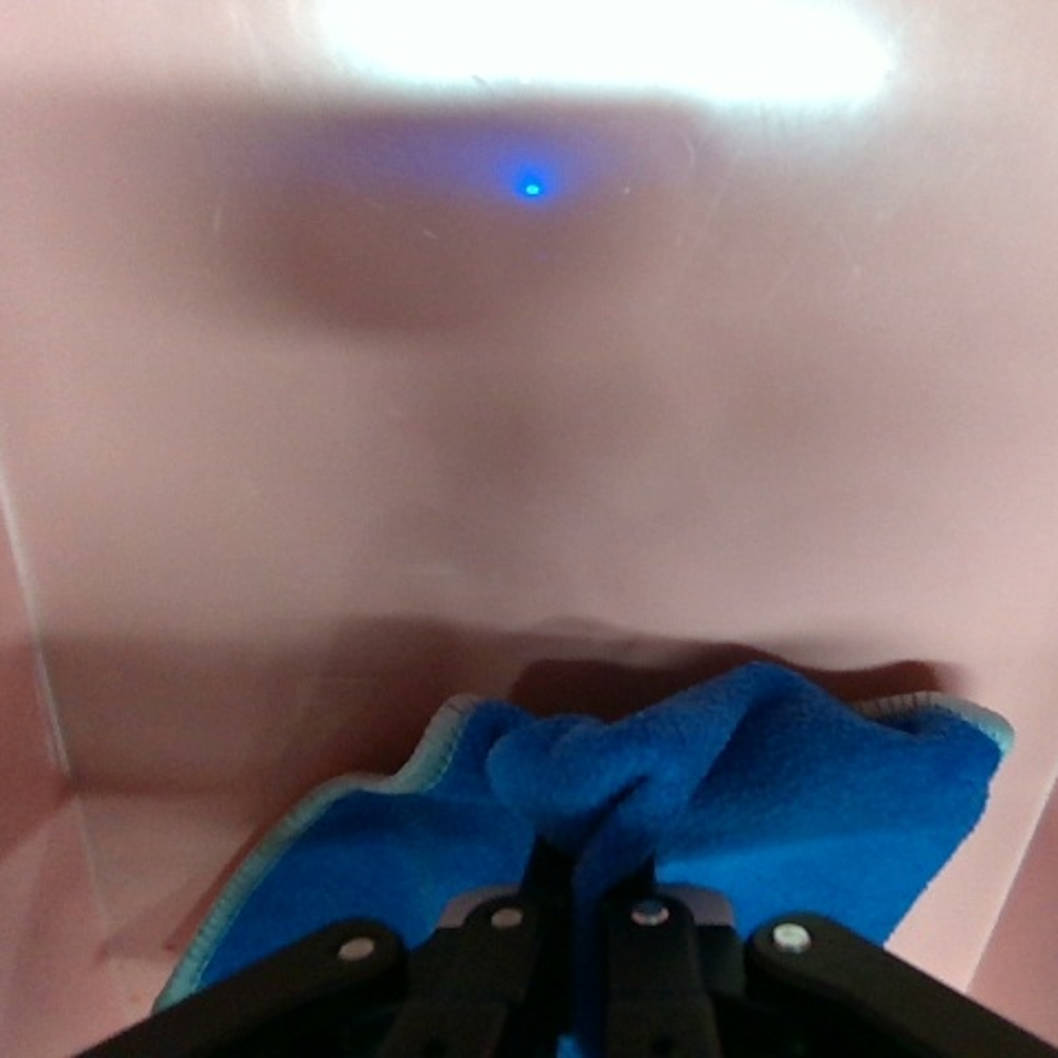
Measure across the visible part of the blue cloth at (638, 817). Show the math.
Real size ~ 14.1 cm
Edges: (254, 852), (985, 787)
Size in the image = sqrt((985 - 254)**2 + (852 - 787)**2) = 734 px
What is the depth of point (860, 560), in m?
0.169
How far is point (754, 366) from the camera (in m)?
0.150
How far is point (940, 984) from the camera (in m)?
0.100
